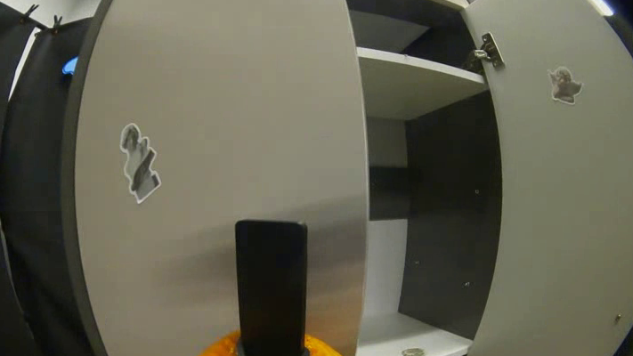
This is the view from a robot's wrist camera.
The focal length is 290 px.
Along the camera's viewing axis, the shoe cabinet at [418, 88] is 0.349 m out.
Of the point at [377, 143] and the point at [313, 300], the lower depth value goes to the point at [313, 300].
The distance from the camera to the point at [88, 125] comes out to 0.173 m.
The camera is separated from the point at [125, 95] by 0.185 m.
